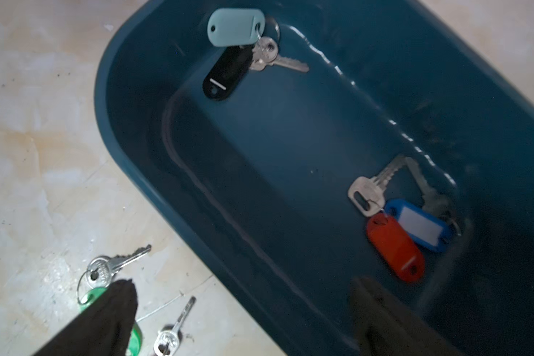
Operator: what is distance of the blue tag seen at x=420, y=224 to the camera
Robot: 17.3 centimetres
Operator: move needed by the fingertips to reach the pale tag seen at x=236, y=26, gripper frame
Robot: left by 0.4 centimetres / up by 8.9 centimetres / forward by 12.4 centimetres
Operator: How far laterally do the gripper fingers have to travel to be aligned with the black tag seen at x=226, y=74?
Robot: left by 1.1 centimetres
Operator: How much reach is still needed along the approach axis to get level with the red tag seen at x=395, y=246?
Robot: 6.3 centimetres
Operator: Distance from the jaw tips to the black tag seen at x=226, y=74 along the approach axis?
Robot: 12.3 centimetres
Operator: Relative to the gripper, how far over to the left or right is the blue tag seen at x=420, y=224?
Robot: right by 12.7 centimetres
Operator: Would lining up on the red tag seen at x=395, y=246 mean heading right?
Robot: yes
